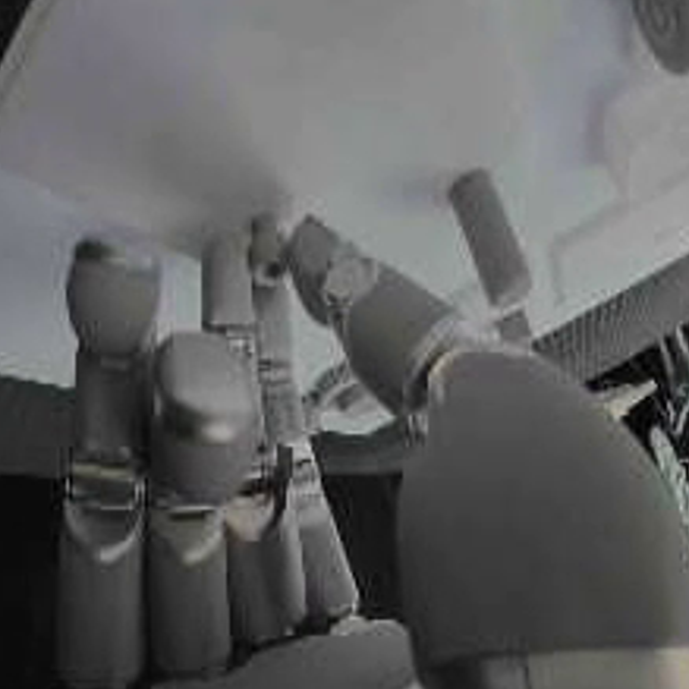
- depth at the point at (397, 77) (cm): 9.8
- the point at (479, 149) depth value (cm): 12.6
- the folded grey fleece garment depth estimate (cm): no folded grey fleece garment visible
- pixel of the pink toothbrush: not in frame
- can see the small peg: yes
